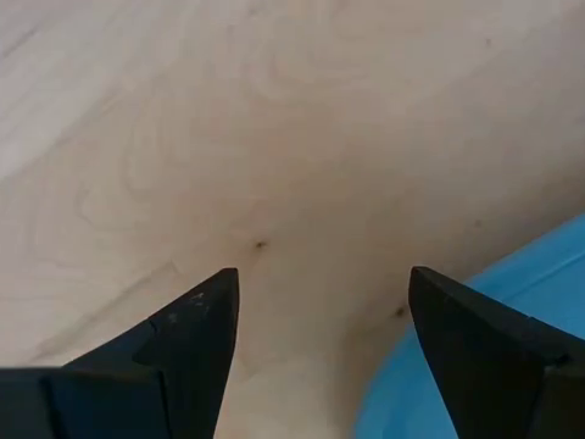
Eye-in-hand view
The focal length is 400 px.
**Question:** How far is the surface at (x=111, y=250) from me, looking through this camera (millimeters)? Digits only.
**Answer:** 119

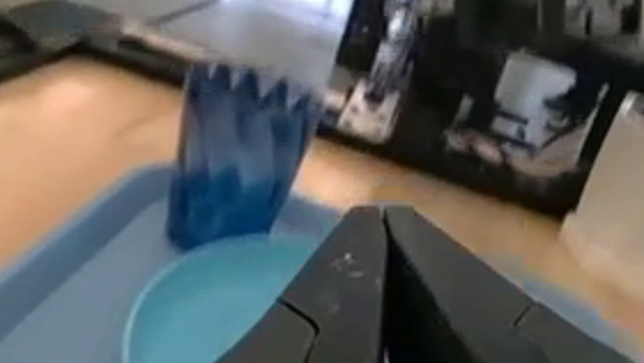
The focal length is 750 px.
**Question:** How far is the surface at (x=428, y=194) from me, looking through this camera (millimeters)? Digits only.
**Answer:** 722

